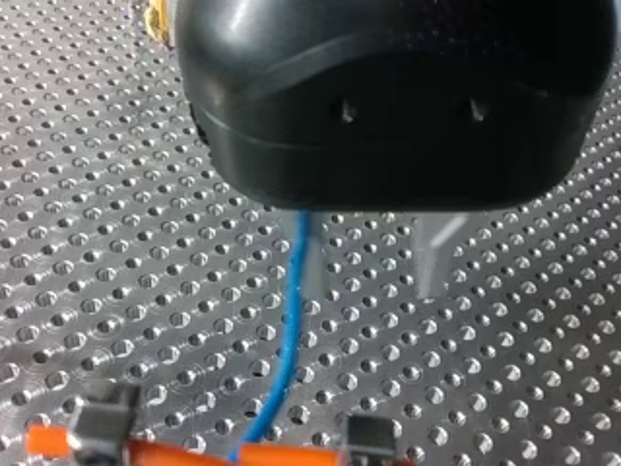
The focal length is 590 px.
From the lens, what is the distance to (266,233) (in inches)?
13.04

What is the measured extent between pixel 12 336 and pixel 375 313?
0.543 feet

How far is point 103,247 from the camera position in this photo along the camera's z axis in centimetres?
30.1

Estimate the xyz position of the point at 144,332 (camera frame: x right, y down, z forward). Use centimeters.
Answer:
(-7.5, 4.5, 26.9)

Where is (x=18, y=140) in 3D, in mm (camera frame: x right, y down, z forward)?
(-170, -53, 351)

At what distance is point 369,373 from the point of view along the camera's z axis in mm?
270

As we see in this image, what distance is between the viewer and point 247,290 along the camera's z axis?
0.967ft

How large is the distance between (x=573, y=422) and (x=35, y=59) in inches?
15.82

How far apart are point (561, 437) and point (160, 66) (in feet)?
1.160

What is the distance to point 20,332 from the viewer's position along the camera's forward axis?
0.260m

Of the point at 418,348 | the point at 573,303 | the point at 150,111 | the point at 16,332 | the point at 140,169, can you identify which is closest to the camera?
the point at 16,332

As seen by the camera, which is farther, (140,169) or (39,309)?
(140,169)

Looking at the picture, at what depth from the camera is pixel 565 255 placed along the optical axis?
35.4 centimetres

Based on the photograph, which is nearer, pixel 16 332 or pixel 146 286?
pixel 16 332

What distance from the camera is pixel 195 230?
32.0 centimetres

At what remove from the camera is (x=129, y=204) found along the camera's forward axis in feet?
1.071

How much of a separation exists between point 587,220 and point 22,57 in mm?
396

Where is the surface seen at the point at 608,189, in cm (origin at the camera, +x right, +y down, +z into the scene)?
(21.0, -3.1, 41.3)

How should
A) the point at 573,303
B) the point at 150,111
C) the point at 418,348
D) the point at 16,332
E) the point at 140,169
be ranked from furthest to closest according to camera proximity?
the point at 150,111 → the point at 140,169 → the point at 573,303 → the point at 418,348 → the point at 16,332

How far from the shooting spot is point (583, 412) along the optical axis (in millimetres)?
272

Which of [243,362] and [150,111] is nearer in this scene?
[243,362]

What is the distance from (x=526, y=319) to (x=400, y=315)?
7.0cm

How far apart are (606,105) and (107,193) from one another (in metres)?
0.417
